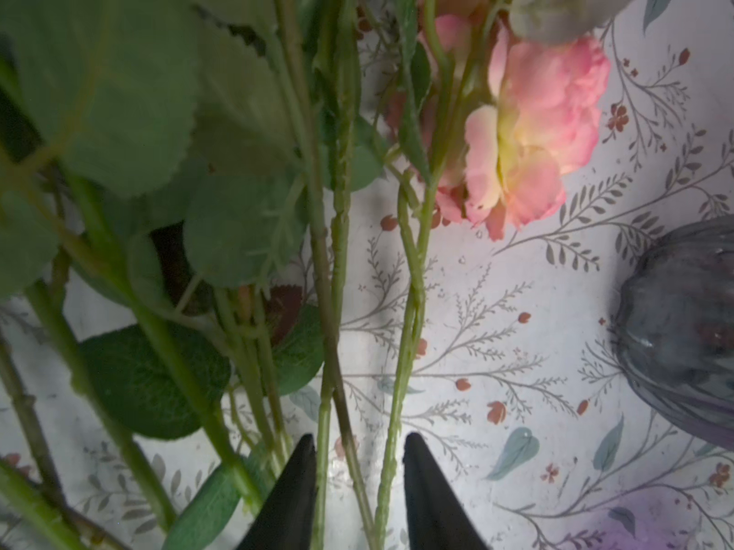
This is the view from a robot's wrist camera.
Could you estimate how much farther the spot at 683,187 is from the camera than the spot at 429,407? I need it in meters. Format: JSON
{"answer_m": 0.023}

Distance from camera: which is greater, the spot at 299,479 or the spot at 342,221? Format: JSON
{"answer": "spot at 342,221"}

The spot at 396,283 and the spot at 80,239: which is further from the camera? Format: JSON
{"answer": "spot at 396,283"}

does the spot at 505,50 sit further than 0.2 m away from the lens
Format: JSON
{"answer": false}

